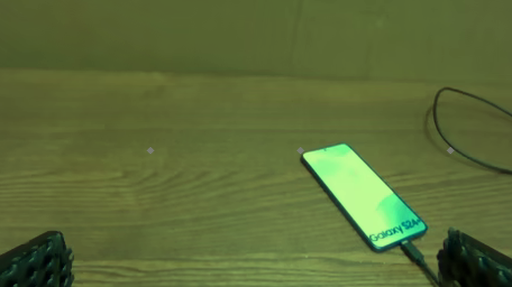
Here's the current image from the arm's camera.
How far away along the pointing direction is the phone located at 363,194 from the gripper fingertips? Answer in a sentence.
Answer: Along the gripper's pointing direction, the phone located at 363,194 lies ahead of the fingertips by 27.9 cm.
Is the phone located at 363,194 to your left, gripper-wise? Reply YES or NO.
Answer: NO.
